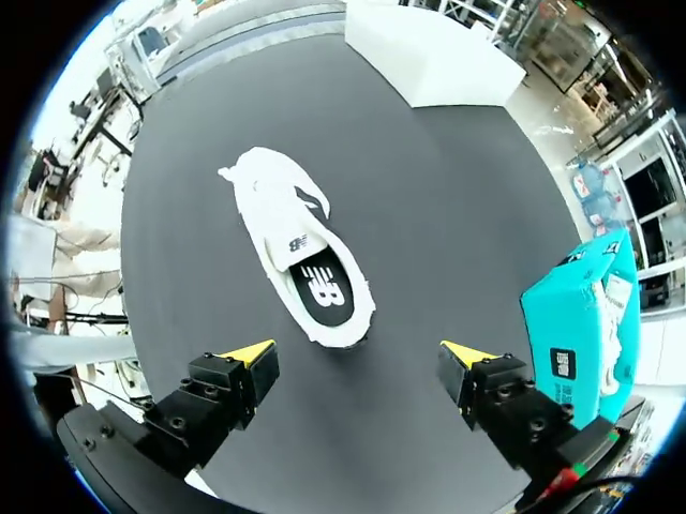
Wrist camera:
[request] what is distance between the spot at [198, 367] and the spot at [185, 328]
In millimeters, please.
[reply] 288 mm
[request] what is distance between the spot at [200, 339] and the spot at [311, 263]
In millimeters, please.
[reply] 211 mm
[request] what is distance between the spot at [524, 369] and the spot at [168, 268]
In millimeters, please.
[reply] 431 mm
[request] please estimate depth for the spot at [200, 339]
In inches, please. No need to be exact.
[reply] 10 in
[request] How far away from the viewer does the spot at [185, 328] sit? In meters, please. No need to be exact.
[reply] 0.26 m
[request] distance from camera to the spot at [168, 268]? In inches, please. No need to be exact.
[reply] 11 in
